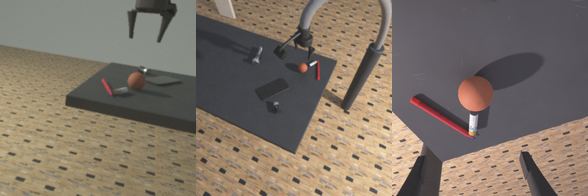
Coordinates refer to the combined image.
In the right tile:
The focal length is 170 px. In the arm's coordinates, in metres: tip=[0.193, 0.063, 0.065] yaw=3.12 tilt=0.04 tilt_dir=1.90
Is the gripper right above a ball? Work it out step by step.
Ball: pixel (475, 93)
Where the gripper would land: (470, 93)
Offset right in the picture ≈ 0.007 m
Offset up in the picture ≈ 0.001 m
Picture right, in the arm's axes = (cos(yaw), sin(yaw)) = (cos(3.12), sin(3.12)) = (-1.000, 0.022)
Picture up, in the arm's axes = (-sin(yaw), cos(yaw)) = (-0.022, -1.000)
Move = offset right × picture right + offset up × picture up = 0.007 × (-1.000, 0.022) + 0.001 × (-0.022, -1.000) = (-0.007, -0.001) m
Target = tip + move = (0.193, 0.063) + (-0.007, -0.001) = (0.186, 0.062) m
Length of the move = √((-0.007)² + (-0.001)²) = 0.007 m
Lined up (within 0.02 m)? 0.007 < 0.02, so yes
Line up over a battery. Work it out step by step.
Battery: pixel (473, 123)
Where the gripper would land: (470, 93)
Offset right in the picture ≈ 0.003 m
Offset up in the picture ≈ -0.083 m
Picture right, in the arm's axes = (cos(yaw), sin(yaw)) = (cos(3.12), sin(3.12)) = (-1.000, 0.022)
Picture up, in the arm's axes = (-sin(yaw), cos(yaw)) = (-0.022, -1.000)
Move = offset right × picture right + offset up × picture up = 0.003 × (-1.000, 0.022) + (-0.083) × (-0.022, -1.000) = (-0.001, 0.083) m
Target = tip + move = (0.193, 0.063) + (-0.001, 0.083) = (0.192, 0.146) m
Length of the move = √((-0.001)² + 0.083²) = 0.083 m
Lined up before the move (within 0.02 m)? 0.083 ≥ 0.02, so no
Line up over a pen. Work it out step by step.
Pen: pixel (440, 116)
Where the gripper would land: (470, 93)
Offset right in the picture ≈ -0.053 m
Offset up in the picture ≈ -0.070 m
Picture right, in the arm's axes = (cos(yaw), sin(yaw)) = (cos(3.12), sin(3.12)) = (-1.000, 0.022)
Picture up, in the arm's axes = (-sin(yaw), cos(yaw)) = (-0.022, -1.000)
Move = offset right × picture right + offset up × picture up = -0.053 × (-1.000, 0.022) + (-0.070) × (-0.022, -1.000) = (0.055, 0.069) m
Target = tip + move = (0.193, 0.063) + (0.055, 0.069) = (0.248, 0.132) m
Length of the move = √(0.055² + 0.069²) = 0.088 m
Lined up before the move (within 0.02 m)? 0.088 ≥ 0.02, so no
